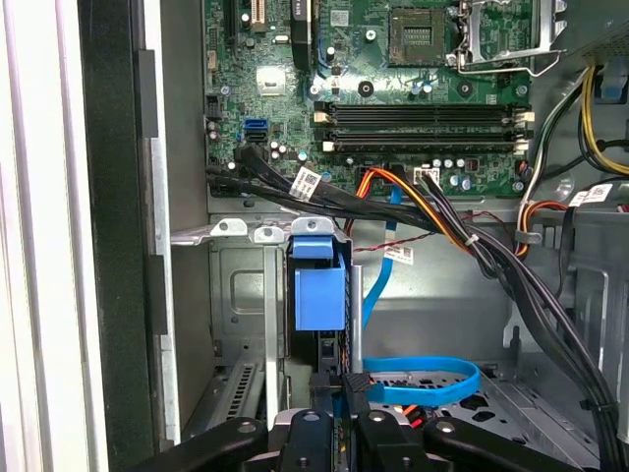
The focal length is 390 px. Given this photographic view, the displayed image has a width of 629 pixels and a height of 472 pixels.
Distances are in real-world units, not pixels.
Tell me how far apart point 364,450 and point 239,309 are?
0.766ft

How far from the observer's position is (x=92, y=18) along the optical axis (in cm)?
13.6

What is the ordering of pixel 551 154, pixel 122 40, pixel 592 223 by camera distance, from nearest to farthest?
pixel 122 40
pixel 592 223
pixel 551 154

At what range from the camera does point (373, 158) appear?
29.3 cm

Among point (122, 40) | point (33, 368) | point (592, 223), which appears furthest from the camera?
point (33, 368)

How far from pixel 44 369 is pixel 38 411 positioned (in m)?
0.04

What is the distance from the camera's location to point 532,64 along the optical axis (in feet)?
0.93

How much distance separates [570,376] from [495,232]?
0.449ft

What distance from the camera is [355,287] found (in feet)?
0.58

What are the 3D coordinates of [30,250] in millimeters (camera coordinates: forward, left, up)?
(320, 235, -7)

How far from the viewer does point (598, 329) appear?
23.2 cm

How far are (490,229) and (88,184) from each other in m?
0.28

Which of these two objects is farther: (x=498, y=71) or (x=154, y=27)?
(x=498, y=71)

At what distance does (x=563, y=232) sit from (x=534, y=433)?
0.412 feet

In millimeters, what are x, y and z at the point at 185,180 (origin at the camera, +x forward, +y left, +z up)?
(234, 77, 37)

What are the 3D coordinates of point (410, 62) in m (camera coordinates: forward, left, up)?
(0.291, -0.073, 0.135)

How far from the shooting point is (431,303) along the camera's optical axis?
0.33 meters

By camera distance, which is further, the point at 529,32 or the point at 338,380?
the point at 529,32

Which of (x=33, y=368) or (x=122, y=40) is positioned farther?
(x=33, y=368)

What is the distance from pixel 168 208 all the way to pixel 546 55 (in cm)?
27.9

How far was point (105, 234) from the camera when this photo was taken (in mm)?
144

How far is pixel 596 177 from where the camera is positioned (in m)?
0.31

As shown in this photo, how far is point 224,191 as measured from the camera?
0.29 meters
